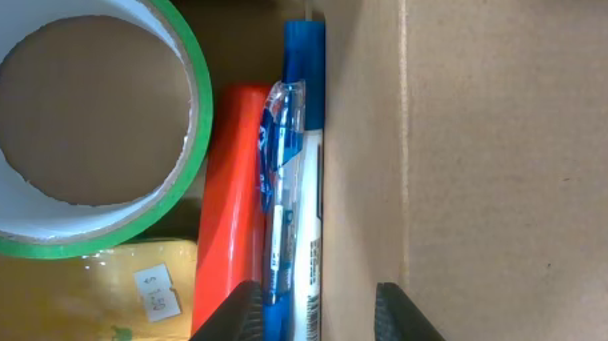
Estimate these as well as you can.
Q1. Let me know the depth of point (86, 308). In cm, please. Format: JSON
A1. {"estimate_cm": 16.8}

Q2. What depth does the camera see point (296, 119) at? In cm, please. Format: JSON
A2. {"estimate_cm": 14.8}

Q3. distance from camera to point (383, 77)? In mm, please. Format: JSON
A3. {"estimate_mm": 103}

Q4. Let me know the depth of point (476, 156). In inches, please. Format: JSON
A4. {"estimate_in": 3.9}

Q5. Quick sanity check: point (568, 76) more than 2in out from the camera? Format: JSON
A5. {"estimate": true}

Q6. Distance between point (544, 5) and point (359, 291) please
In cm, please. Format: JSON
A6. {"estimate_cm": 9.0}

